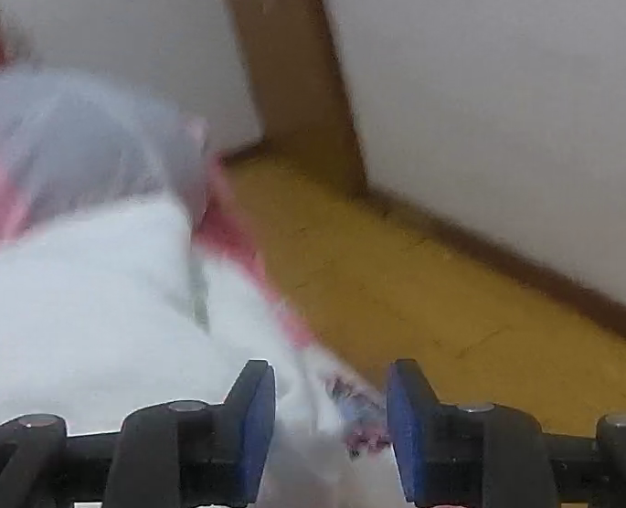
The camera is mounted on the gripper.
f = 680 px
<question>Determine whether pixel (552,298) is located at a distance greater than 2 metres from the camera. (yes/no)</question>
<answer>No</answer>
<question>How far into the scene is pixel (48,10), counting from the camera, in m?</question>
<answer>1.93</answer>
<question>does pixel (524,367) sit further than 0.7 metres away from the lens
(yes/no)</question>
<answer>Yes</answer>
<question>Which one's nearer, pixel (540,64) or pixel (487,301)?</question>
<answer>pixel (540,64)</answer>
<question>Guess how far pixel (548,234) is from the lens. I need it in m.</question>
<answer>1.28</answer>
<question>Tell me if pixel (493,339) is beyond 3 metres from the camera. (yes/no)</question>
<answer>No</answer>
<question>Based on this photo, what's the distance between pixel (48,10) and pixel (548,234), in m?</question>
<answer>1.61</answer>
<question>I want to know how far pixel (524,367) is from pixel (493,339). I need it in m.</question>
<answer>0.10</answer>
